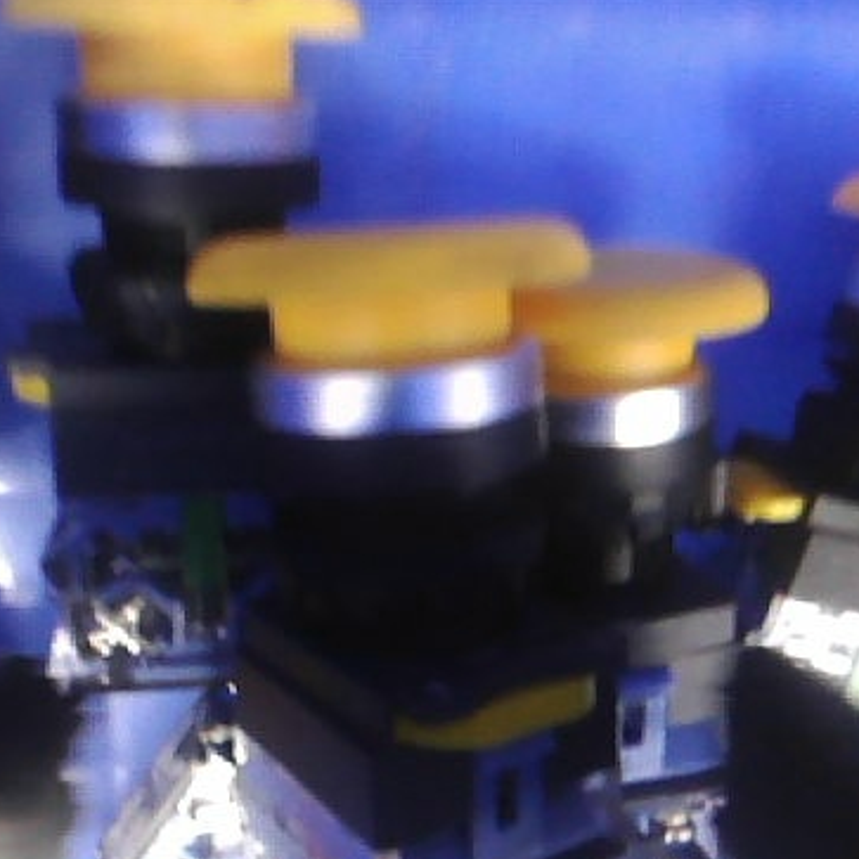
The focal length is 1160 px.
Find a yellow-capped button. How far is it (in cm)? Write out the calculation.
Position in the image: (375, 296)
Edges: (386, 229), (394, 366)
Apparent size = √((394 − 386)² + (366 − 229)²) = 137 px
Real size ≈ 1.2 cm
Distance = focal length × real size / apparent size = 1160 × 1.2 / 137 = 10.2 cm
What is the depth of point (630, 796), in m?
0.131
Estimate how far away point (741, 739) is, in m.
0.111
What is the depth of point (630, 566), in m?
0.129
